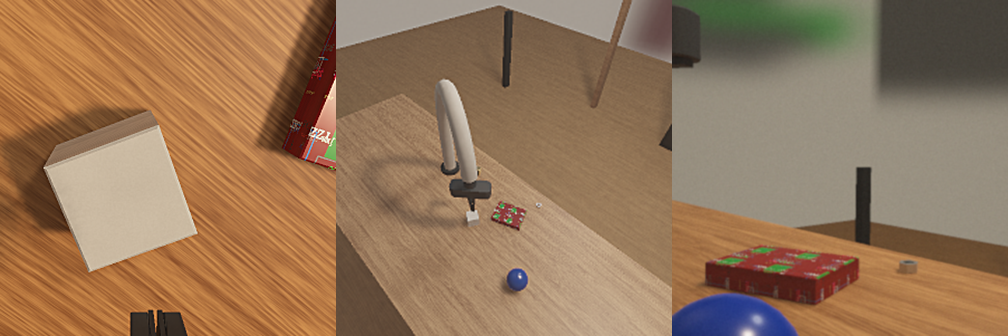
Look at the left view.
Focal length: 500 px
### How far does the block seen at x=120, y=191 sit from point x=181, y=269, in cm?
A straight line from point x=181, y=269 to the block seen at x=120, y=191 would be 7.5 centimetres long.

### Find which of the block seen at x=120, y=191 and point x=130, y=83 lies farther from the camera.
Looking at the block seen at x=120, y=191 and point x=130, y=83, the one further back is point x=130, y=83.

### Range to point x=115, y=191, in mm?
Point x=115, y=191 has a depth from the camera of 183 millimetres.

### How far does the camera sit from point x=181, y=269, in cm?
Measured from the camera, point x=181, y=269 is 24.2 centimetres away.

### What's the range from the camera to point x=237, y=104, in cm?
Relative to the camera, point x=237, y=104 sits at a depth of 22.6 centimetres.

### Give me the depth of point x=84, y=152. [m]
The depth of point x=84, y=152 is 0.180 metres.

